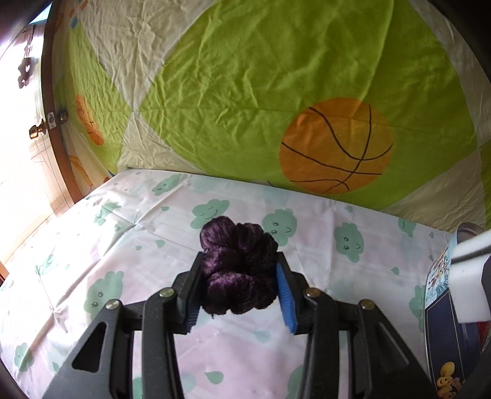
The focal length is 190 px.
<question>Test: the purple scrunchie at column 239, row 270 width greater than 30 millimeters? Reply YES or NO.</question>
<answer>YES.</answer>
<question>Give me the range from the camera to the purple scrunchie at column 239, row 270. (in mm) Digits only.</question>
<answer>100</answer>
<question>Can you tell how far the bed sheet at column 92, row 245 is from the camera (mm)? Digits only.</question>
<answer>201</answer>
